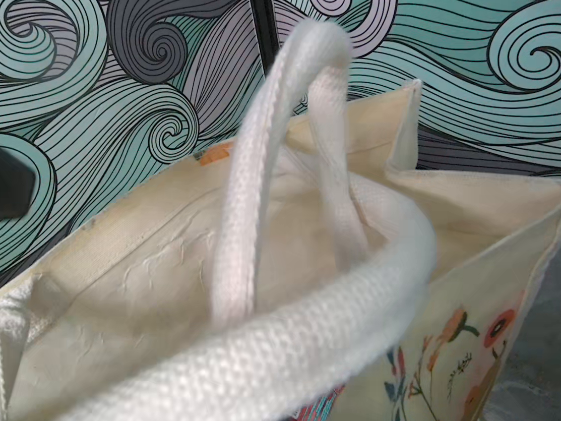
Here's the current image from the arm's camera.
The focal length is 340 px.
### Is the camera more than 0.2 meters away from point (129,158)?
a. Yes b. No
a

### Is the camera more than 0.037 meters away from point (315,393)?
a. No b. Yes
b

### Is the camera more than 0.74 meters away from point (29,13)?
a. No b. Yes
a

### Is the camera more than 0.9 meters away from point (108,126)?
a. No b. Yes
a

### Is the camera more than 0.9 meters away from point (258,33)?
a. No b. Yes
a

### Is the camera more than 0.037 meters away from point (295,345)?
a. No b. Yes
b

